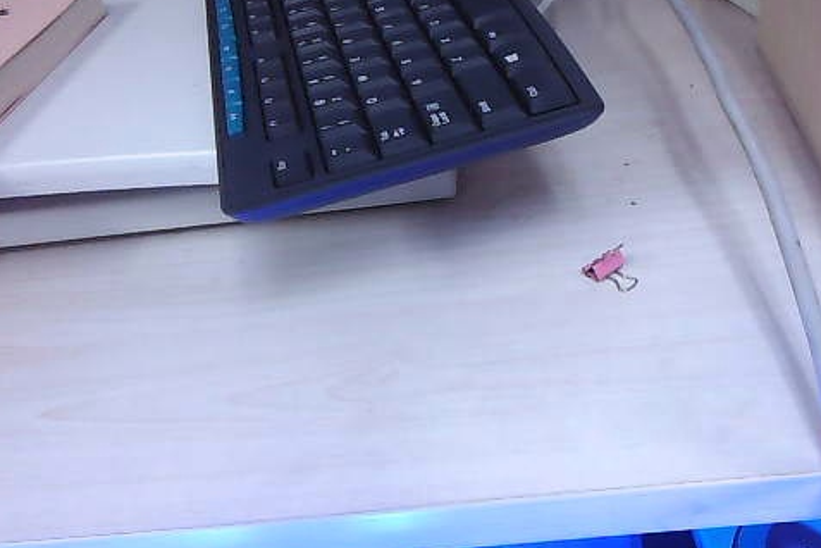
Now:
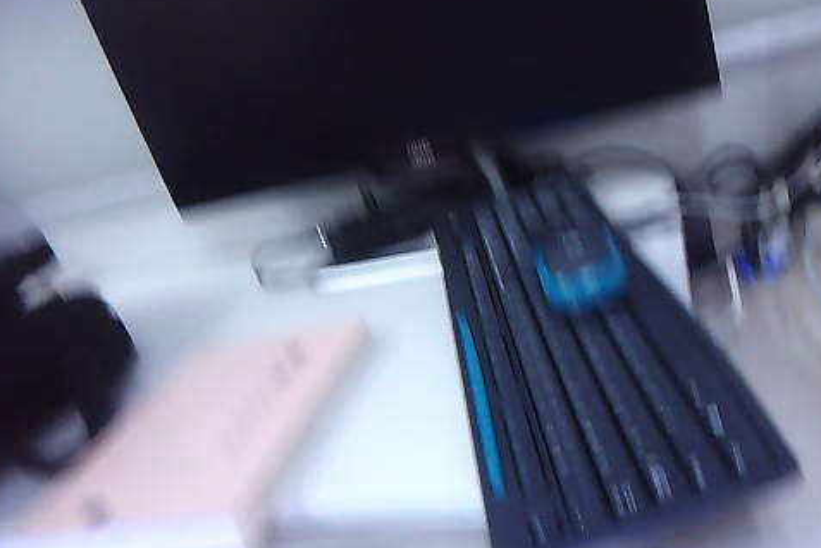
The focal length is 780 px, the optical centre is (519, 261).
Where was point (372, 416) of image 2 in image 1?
[97, 85]
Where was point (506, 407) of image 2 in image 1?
[260, 55]
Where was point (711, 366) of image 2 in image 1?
[513, 9]
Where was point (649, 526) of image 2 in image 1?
[419, 161]
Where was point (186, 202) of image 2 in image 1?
out of view
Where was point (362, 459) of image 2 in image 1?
[77, 126]
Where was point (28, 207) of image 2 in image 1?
out of view
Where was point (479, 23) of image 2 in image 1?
out of view
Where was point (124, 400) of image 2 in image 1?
out of view
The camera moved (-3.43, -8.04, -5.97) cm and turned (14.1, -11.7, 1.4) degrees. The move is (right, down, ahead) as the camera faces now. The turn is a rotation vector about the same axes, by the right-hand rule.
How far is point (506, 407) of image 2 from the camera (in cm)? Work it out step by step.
Same point in image 1: (260, 55)
Lens distortion: small
Without the rotation = (260, 55) rotated by (-14.1, 11.7, -1.4) degrees = (431, 261)
Shift in y = 261 − 407 = -146 px
Pixels from centre = 261 − 261 = 0 px
Depth = (focal length × move down − pixels from centre × move ahead) ÷ shift = (780 × (-8.04) − 0 × (-5.97)) ÷ (-146) = (-6271.2 − 0) ÷ (-146) = -6271.2 ÷ (-146) = 43.0 cm
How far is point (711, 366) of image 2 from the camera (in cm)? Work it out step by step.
Same point in image 1: (513, 9)
Lens distortion: small
Without the rotation = (513, 9) rotated by (-14.1, 11.7, -1.4) degrees = (668, 205)
Shift in y = 205 − 366 = -161 px
Pixels from centre = 205 − 261 = -56 px
Depth = (focal length × move down − pixels from centre × move ahead) ÷ shift = (780 × (-8.04) − (-56) × (-5.97)) ÷ (-161) = (-6271.2 − 334.32) ÷ (-161) = -6605.52 ÷ (-161) = 41.0 cm
